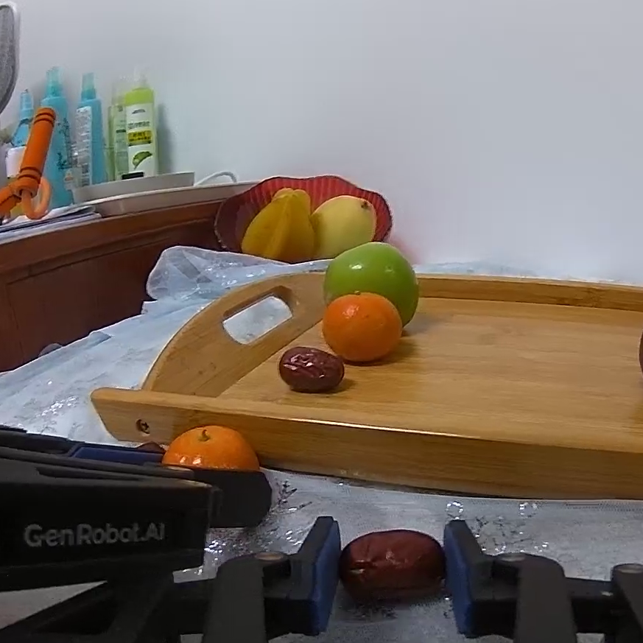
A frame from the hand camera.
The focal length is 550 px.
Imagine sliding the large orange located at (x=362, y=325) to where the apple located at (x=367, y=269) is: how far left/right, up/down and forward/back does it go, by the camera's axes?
right: 0.0 cm / up: 3.8 cm / forward: 3.5 cm
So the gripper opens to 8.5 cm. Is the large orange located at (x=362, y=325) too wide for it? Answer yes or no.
no
